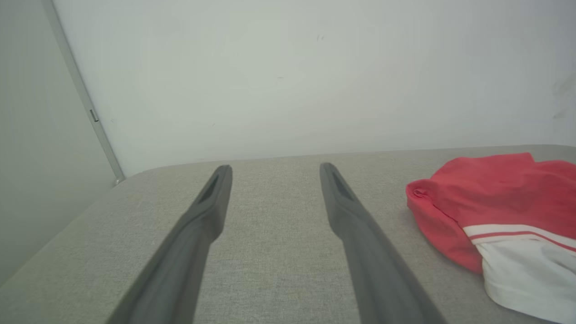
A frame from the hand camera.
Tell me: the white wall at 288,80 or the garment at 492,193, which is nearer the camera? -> garment
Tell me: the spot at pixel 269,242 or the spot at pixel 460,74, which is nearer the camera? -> spot at pixel 269,242
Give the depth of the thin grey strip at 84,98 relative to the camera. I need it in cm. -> 59.8
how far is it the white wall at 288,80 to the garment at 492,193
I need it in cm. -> 50.4
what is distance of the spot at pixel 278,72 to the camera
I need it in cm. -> 59.5
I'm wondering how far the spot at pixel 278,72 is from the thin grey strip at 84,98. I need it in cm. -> 55.5
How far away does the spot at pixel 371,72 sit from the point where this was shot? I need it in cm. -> 59.4
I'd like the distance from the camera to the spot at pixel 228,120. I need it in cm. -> 65.3
